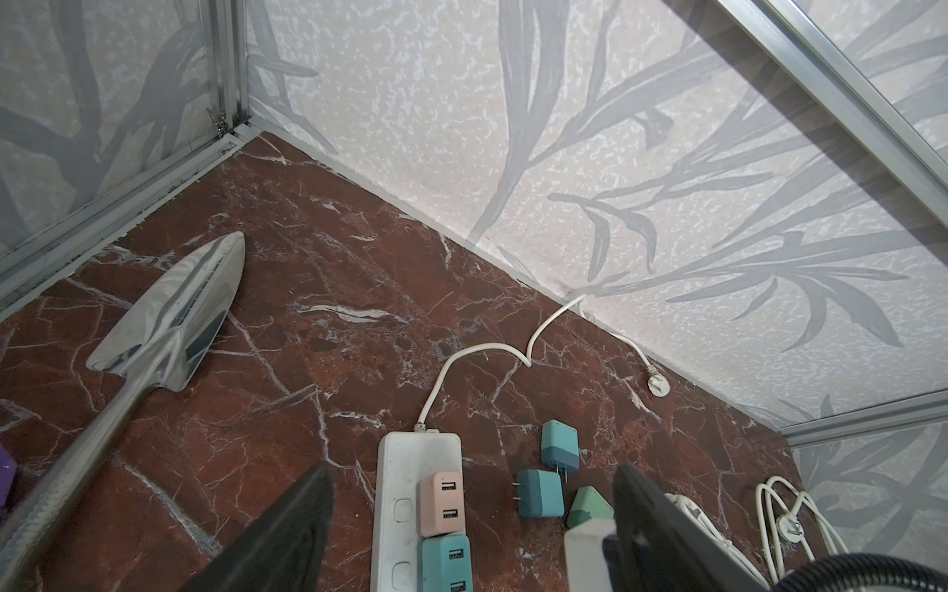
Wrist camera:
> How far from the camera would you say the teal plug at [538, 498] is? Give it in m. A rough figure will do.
~0.36 m
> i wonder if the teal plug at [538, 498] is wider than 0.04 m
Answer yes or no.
yes
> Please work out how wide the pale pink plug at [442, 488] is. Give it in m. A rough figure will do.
~0.03 m
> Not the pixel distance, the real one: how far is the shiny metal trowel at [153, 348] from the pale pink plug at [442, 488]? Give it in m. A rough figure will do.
~0.26 m
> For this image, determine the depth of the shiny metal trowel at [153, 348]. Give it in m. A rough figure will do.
~0.28 m
